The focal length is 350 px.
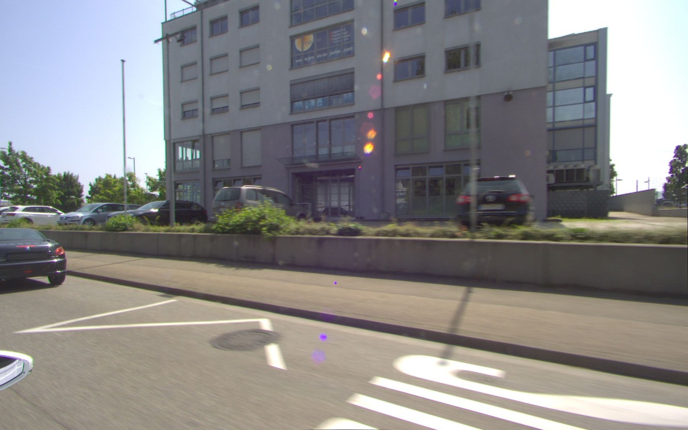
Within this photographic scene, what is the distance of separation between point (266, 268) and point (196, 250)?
367 cm

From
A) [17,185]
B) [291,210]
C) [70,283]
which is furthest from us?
[17,185]

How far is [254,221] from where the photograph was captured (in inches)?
434

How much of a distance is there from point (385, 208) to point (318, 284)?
47.8 ft

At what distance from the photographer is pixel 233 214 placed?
1189 centimetres

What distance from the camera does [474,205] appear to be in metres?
7.88

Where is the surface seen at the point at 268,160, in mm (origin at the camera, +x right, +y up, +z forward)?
(-5488, 4230, 25493)

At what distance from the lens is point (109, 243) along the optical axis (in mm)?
14963

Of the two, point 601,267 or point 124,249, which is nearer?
point 601,267

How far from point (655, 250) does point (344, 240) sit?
6053 millimetres

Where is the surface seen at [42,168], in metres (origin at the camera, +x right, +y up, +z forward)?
(-37.39, 6.35, 43.53)

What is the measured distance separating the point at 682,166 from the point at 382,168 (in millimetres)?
66581

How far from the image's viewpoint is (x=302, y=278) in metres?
8.18

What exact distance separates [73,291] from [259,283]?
4050 mm

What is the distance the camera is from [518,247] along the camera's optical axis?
22.7ft

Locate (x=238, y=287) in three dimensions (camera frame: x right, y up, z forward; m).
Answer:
(-2.26, -1.36, 7.49)

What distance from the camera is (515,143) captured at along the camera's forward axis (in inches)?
728

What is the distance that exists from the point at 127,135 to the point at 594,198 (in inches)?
1023

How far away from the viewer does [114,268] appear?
10540 mm

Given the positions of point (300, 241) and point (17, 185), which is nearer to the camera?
point (300, 241)

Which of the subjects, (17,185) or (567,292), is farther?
(17,185)

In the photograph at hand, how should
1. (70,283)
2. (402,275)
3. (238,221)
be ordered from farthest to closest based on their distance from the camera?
1. (238,221)
2. (70,283)
3. (402,275)

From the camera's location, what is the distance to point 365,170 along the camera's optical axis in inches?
875
